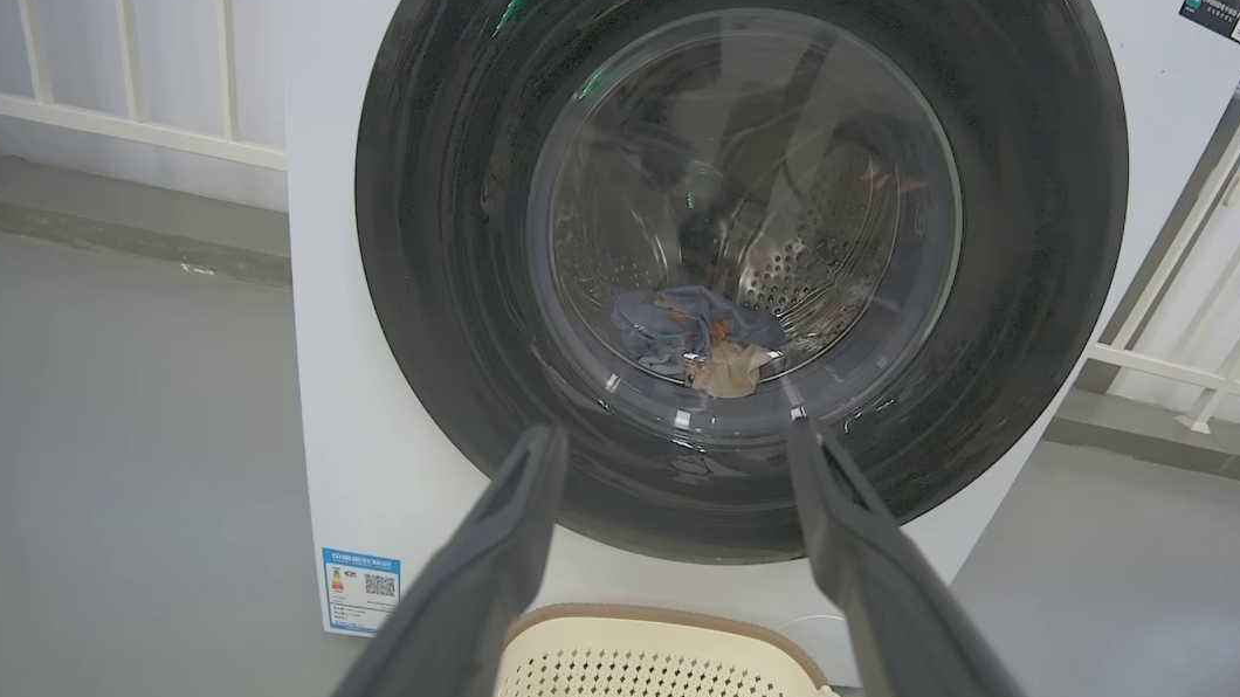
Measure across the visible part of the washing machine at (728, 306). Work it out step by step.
Real size ≈ 53.4 cm
Edge pixels: (295, 306), (1113, 306)
Size in the image = 1113 − 295 = 818 px
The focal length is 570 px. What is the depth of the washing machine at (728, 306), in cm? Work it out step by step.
Distance from the camera = focal length × real size ÷ size in the image = 570 × 53.4 ÷ 818 = 37.2 cm
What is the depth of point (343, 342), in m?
0.387
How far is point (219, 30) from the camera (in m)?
0.863
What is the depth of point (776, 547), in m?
0.425
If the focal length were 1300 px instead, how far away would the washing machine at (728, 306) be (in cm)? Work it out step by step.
Distance from the camera = focal length × real size ÷ size in the image = 1300 × 53.4 ÷ 818 = 84.9 cm
